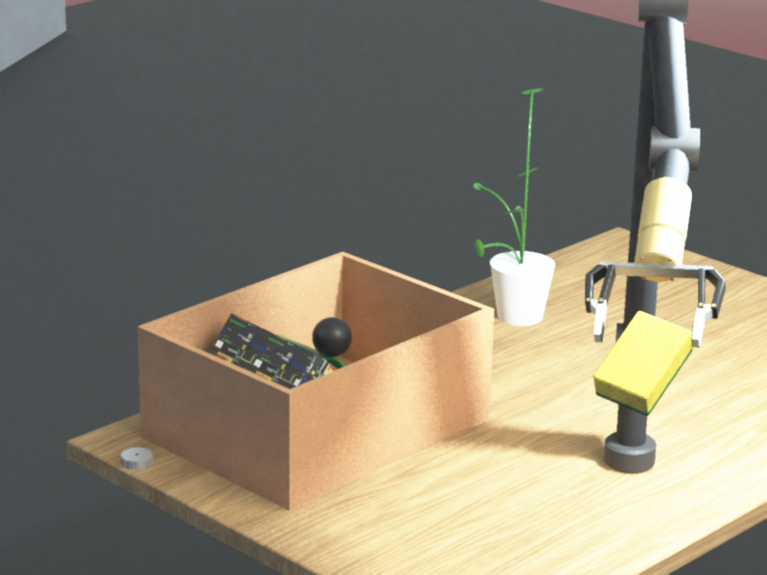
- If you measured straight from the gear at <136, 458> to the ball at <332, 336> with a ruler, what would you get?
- 0.32 m
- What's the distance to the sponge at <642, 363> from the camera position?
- 2.48 m
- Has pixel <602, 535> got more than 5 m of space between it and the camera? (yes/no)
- no
